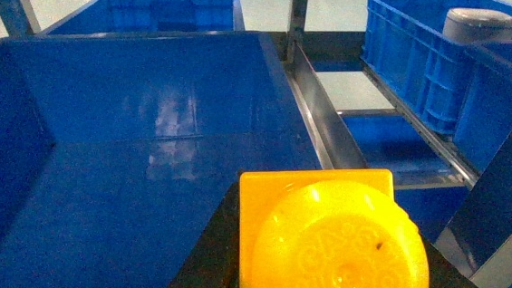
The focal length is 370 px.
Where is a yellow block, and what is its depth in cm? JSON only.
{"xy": [334, 255], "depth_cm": 6.1}
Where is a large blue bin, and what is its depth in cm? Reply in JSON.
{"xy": [112, 12], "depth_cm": 90.2}
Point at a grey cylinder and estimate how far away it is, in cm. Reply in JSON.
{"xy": [468, 25], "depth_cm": 79.7}
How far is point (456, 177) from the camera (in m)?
0.609
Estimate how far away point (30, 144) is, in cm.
49.6
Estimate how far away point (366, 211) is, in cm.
6.2
